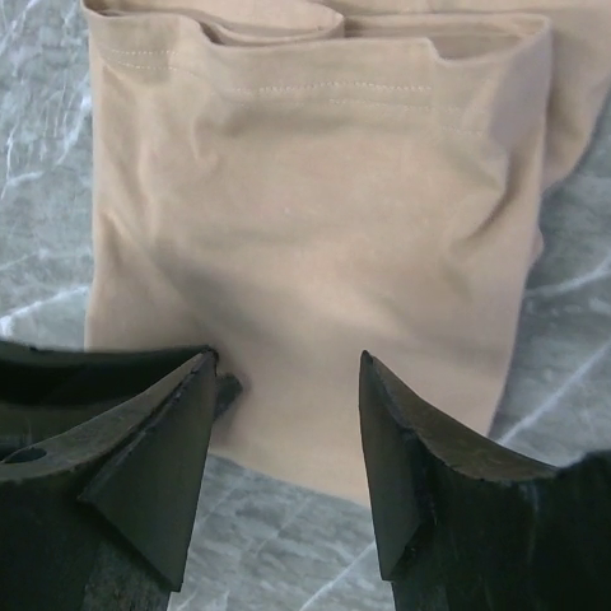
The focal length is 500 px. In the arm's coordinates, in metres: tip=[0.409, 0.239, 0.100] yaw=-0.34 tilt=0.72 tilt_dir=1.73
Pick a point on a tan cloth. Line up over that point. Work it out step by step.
Tan cloth: pixel (322, 177)
Spot straight below the gripper: (357, 305)
Error right in the picture ≈ -0.016 m
Error up in the picture ≈ 0.053 m
Picture right, in the arm's axes = (cos(yaw), sin(yaw)) = (cos(-0.34), sin(-0.34)) = (0.943, -0.333)
Picture up, in the arm's axes = (-sin(yaw), cos(yaw)) = (0.333, 0.943)
Move = error right × picture right + error up × picture up = -0.016 × (0.943, -0.333) + 0.053 × (0.333, 0.943) = (0.003, 0.055) m
Target = tip + move = (0.409, 0.239) + (0.003, 0.055) = (0.412, 0.294) m
Length of the move = √(0.003² + 0.055²) = 0.055 m
Already lined up (within 0.02 m)? 0.055 ≥ 0.02, so no
